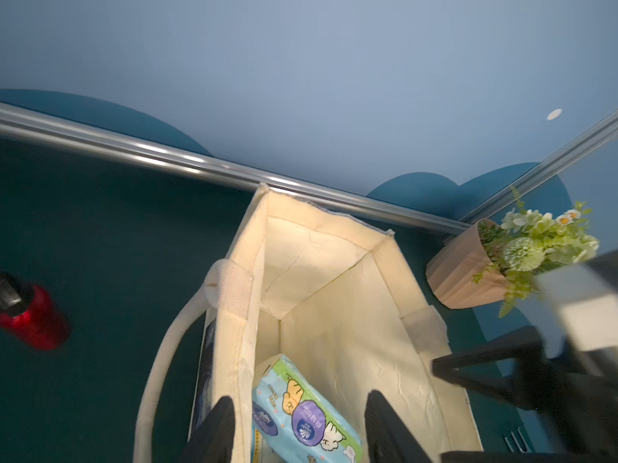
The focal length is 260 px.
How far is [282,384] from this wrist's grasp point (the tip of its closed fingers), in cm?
21.0

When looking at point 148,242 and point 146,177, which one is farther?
point 146,177

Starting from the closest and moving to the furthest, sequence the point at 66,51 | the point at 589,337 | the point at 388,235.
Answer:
the point at 589,337, the point at 388,235, the point at 66,51

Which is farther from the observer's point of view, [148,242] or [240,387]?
[148,242]

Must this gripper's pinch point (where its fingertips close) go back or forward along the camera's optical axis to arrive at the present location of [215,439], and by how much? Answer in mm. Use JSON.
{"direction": "back", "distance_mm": 25}

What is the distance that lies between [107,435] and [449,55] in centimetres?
68.5

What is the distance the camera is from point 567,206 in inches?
25.01

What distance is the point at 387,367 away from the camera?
11.62 inches

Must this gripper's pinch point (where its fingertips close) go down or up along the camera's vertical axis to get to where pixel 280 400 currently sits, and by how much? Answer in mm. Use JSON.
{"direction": "down", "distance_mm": 115}

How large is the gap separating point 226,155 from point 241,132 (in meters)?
0.062

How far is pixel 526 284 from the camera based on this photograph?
0.563m

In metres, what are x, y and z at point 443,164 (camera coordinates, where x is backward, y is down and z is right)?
(-0.628, -0.145, 0.314)

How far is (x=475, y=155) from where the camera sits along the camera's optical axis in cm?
61.8

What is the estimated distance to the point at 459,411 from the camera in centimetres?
23.8

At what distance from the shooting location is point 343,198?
0.631 m

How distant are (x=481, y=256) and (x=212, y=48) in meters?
0.646

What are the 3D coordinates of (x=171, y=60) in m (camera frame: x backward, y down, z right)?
(-0.375, -0.226, -0.196)

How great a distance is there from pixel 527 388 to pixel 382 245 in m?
0.160

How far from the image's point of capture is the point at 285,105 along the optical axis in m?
0.454

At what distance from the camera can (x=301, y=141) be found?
520 mm

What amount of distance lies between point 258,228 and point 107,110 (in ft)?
1.264

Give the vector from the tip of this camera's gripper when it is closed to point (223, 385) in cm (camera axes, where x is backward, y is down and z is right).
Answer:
(-5.9, 3.2, -4.9)

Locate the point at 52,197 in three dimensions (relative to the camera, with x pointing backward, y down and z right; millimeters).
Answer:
(-399, -50, -406)

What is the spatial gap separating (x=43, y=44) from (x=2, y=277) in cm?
30.1

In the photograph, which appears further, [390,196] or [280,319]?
[390,196]

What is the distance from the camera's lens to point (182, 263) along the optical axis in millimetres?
442

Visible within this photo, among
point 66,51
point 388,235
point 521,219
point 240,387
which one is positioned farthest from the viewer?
point 521,219
